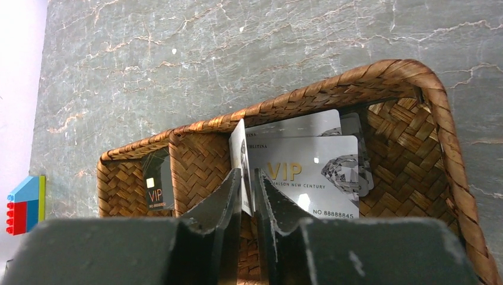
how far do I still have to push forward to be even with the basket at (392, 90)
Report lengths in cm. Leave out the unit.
2.7
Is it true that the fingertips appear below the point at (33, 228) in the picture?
no
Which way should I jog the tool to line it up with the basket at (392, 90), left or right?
right
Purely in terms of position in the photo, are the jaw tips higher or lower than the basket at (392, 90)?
lower
